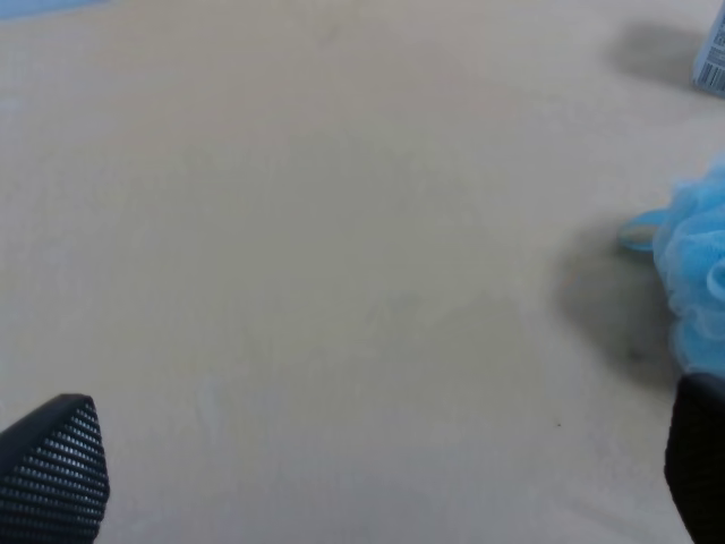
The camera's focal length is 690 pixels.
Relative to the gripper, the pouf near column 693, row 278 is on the right.
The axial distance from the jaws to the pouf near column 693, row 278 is 22.8cm.
